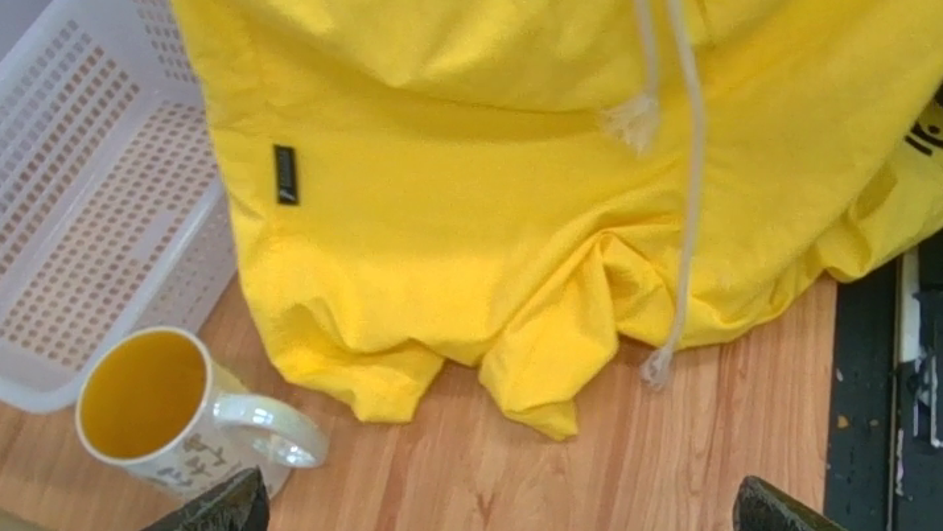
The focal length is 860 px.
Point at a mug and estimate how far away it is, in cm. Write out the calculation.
Position in the image: (242, 431)
Edge pixels: (155, 485), (234, 377)
Size in the image = sqrt((234 - 155)^2 + (485 - 377)^2) = 134 px
True size: about 7.7 cm
Depth = focal length * true size / size in the image = 860 * 7.7 / 134 = 49.4 cm
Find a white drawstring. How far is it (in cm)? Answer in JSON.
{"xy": [658, 367], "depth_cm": 54.1}
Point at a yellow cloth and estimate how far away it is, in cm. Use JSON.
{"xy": [412, 35], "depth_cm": 40.9}
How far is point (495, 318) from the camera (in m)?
0.517
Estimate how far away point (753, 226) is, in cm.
49.4
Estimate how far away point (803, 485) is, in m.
0.510
